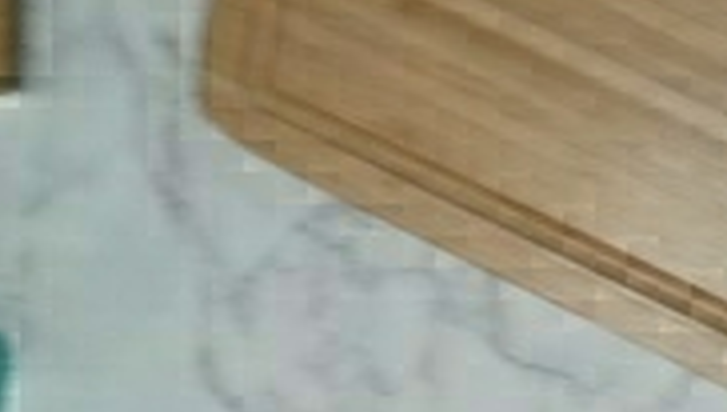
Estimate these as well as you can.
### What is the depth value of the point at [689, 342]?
381 mm.

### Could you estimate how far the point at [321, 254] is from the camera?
423 mm.

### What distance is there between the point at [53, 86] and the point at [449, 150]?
146 mm.

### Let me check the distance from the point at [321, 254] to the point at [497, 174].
71 mm.

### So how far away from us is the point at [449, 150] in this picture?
392 mm.

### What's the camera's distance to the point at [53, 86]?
444 mm.

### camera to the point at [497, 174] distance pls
389 mm.

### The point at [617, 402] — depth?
398 mm.

